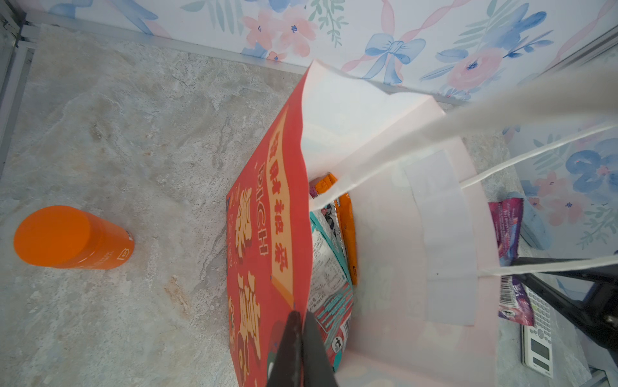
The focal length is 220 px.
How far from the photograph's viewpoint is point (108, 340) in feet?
0.861

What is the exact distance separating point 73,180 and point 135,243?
115 millimetres

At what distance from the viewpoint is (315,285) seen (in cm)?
19.3

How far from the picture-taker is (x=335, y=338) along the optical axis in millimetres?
185

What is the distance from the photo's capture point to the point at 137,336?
27.2cm

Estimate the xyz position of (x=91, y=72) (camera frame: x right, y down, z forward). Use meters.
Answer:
(-0.334, -0.182, 0.338)

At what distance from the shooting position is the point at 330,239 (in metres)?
0.217

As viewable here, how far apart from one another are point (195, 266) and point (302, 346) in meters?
0.288

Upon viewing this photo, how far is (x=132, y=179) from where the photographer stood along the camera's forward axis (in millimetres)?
317

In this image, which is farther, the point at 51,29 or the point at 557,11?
the point at 557,11

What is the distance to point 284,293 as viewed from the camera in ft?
0.324

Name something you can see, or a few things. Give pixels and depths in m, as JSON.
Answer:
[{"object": "orange packet", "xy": [346, 227], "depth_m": 0.269}, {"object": "orange bottle", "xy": [70, 238], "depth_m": 0.194}, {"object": "teal packet", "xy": [329, 268], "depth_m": 0.198}]

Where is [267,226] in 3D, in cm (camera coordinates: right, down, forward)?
(-2.2, 1.6, 12.6)

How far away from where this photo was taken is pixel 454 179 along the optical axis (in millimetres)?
185

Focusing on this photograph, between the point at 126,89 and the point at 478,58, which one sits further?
the point at 478,58

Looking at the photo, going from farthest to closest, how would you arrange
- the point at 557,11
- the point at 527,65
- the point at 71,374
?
the point at 527,65 > the point at 557,11 > the point at 71,374

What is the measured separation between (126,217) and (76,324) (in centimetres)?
12.6

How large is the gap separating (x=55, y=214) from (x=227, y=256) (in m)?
0.177
